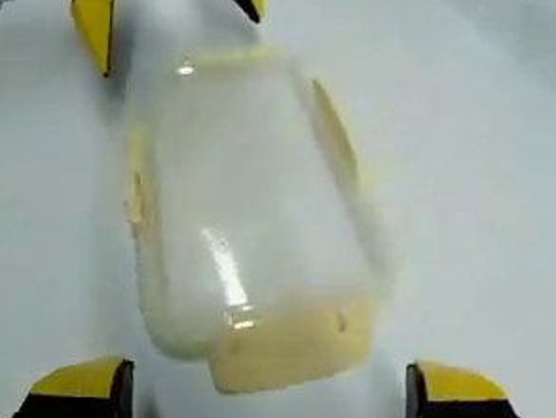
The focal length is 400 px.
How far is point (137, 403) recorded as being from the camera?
137 mm

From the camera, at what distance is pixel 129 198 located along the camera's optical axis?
0.592 feet

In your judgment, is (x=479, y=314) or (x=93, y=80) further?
(x=93, y=80)

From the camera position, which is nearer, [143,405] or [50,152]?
[143,405]

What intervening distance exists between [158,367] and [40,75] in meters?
0.24

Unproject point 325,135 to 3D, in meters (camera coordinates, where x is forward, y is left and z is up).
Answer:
(0.220, -0.027, 0.040)

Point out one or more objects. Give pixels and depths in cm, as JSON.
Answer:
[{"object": "table", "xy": [547, 204], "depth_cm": 19.8}, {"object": "container", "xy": [240, 213], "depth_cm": 18.8}]

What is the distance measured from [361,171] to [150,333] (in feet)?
0.43

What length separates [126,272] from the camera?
0.17m

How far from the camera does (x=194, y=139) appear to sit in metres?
0.22

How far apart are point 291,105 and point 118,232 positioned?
0.12 metres

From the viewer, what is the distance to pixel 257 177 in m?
0.20

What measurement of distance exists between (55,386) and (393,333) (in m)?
0.13

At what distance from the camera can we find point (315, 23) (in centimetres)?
29.8

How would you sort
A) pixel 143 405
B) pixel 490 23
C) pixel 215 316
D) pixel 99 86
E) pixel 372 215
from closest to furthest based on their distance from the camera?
pixel 143 405 < pixel 215 316 < pixel 372 215 < pixel 99 86 < pixel 490 23

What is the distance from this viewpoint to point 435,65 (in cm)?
27.1

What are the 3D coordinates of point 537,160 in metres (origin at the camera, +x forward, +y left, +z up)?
(0.218, -0.167, 0.029)

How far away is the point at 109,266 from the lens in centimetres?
17.1
